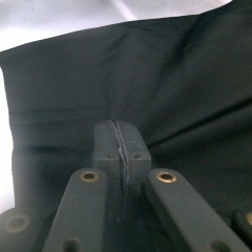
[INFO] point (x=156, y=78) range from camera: 148 mm
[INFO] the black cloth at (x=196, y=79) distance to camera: 145 mm
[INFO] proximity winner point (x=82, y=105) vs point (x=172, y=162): point (x=172, y=162)
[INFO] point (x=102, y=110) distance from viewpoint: 130 mm
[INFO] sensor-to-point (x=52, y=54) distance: 157 mm
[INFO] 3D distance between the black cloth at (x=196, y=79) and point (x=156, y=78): 23 mm
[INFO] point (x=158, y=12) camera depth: 183 mm
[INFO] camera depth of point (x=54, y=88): 140 mm
